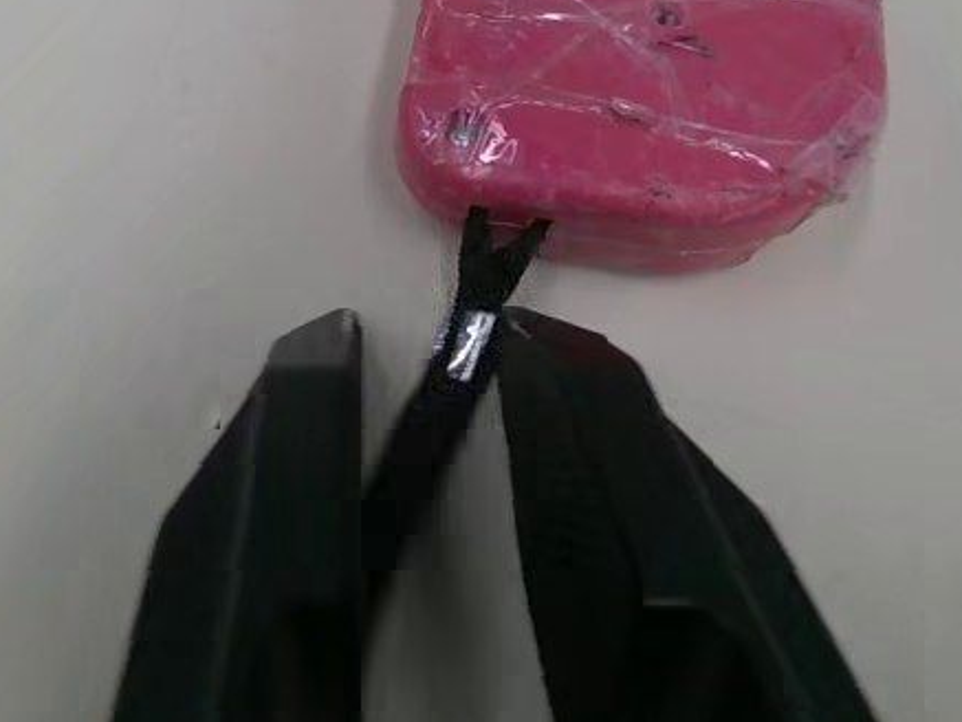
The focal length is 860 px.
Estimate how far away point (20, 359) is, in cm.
10.6
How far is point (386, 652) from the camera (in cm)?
8.8
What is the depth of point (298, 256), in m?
0.113
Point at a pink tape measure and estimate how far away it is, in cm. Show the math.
Location: (648, 71)
Edges: (418, 19), (883, 96)
Apparent span = sqrt((883 - 418)^2 + (96 - 19)^2) = 471 px
Actual span: about 5.8 cm
Distance = focal length * actual span / apparent span = 860 * 5.8 / 471 = 10.6 cm
